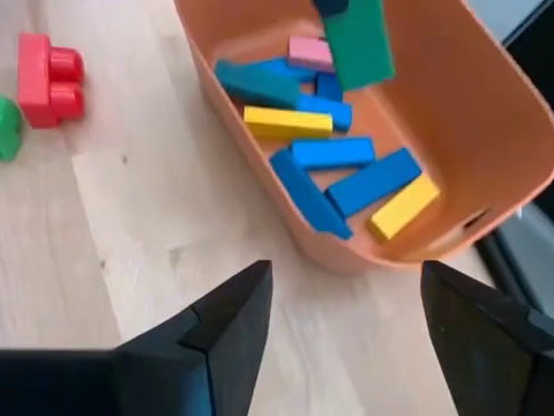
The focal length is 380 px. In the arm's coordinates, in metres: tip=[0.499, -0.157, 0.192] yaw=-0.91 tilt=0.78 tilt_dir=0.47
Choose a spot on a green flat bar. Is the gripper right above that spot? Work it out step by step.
Green flat bar: at (357, 42)
Where the gripper would land: (281, 331)
Offset right in the picture ≈ 0.016 m
Offset up in the picture ≈ 0.122 m
Picture right, in the arm's axes = (cos(yaw), sin(yaw)) = (cos(-0.91), sin(-0.91)) = (0.614, -0.790)
Picture up, in the arm's axes = (-sin(yaw), cos(yaw)) = (0.790, 0.614)
Move = offset right × picture right + offset up × picture up = 0.016 × (0.614, -0.790) + 0.122 × (0.790, 0.614) = (0.106, 0.062) m
Goal = tip + move = (0.499, -0.157) + (0.106, 0.062) = (0.605, -0.095) m
Length of the move = √(0.106² + 0.062²) = 0.123 m
Lined up (within 0.02 m)? 0.123 ≥ 0.02, so no
